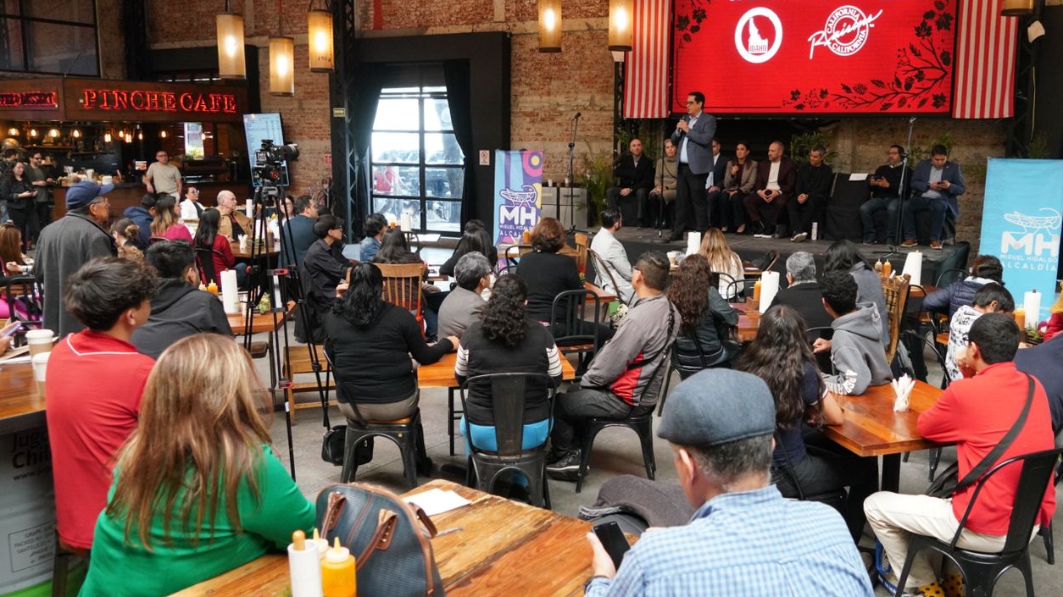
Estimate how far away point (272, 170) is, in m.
4.727
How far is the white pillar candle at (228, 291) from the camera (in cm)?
542.6
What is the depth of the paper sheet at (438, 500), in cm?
229.9
